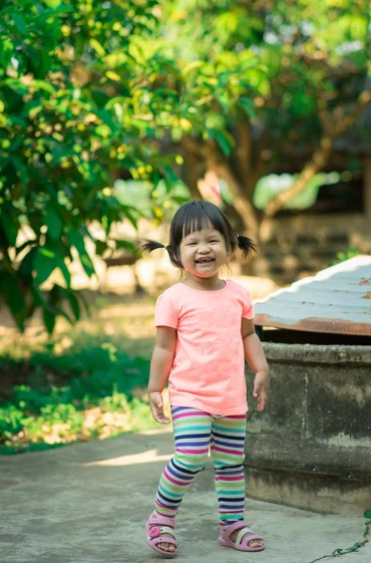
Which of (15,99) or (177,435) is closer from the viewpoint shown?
(177,435)

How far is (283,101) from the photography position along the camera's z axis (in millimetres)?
13264

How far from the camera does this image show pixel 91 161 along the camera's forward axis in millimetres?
6087

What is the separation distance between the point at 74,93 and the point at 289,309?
7.19ft

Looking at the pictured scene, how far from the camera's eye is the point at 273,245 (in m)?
17.4

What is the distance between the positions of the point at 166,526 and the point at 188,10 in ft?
29.4

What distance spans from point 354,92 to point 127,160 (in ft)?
30.8

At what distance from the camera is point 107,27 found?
6.08 m

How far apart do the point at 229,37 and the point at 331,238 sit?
6.90 meters

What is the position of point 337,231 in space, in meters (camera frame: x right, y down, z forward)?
(2.87, -0.95, 17.14)

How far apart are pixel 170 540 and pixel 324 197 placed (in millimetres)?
14925

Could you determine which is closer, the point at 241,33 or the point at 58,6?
the point at 58,6

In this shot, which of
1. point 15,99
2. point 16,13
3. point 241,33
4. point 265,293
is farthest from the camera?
point 265,293

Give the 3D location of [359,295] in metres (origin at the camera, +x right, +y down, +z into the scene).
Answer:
(0.79, 0.06, 4.10)

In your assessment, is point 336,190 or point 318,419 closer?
point 318,419

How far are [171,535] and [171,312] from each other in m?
0.82

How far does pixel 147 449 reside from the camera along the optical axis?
16.8 feet

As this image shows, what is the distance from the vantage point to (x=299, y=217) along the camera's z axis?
17.4 meters

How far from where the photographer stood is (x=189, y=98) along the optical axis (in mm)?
6210

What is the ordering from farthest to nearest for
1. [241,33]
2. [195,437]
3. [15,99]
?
[241,33] > [15,99] > [195,437]

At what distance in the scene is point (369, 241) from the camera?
55.5ft

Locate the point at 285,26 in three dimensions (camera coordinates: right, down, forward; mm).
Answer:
(1341, -3423, 12158)

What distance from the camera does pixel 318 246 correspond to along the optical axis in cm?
1725
